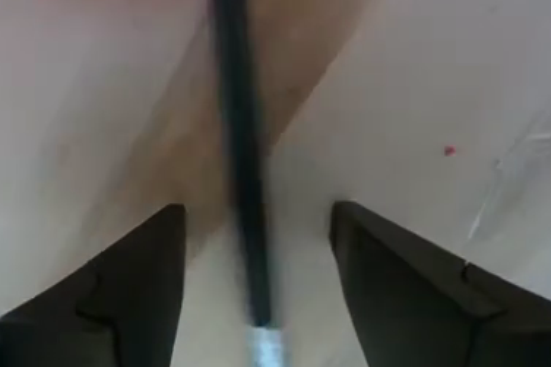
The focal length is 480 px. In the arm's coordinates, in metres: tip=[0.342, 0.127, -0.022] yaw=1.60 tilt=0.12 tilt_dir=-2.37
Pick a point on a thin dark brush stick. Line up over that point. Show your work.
Thin dark brush stick: at (238, 126)
Spot straight below the gripper: (269, 226)
Offset right in the image ≈ -0.006 m
Offset up in the image ≈ 0.026 m
Image right, in the arm's axes = (cos(yaw), sin(yaw)) = (cos(1.60), sin(1.60)) = (-0.029, 1.000)
Image up, in the arm's axes = (-sin(yaw), cos(yaw)) = (-1.000, -0.029)
Move = offset right · image right + offset up · image up = -0.006 · (-0.029, 1.000) + 0.026 · (-1.000, -0.029) = (-0.026, -0.007) m
Target = tip + move = (0.342, 0.127) + (-0.026, -0.007) = (0.316, 0.120) m
Distance to move = √((-0.026)² + (-0.007)²) = 0.027 m
Lined up before moving (within 0.02 m)? 0.027 ≥ 0.02, so no
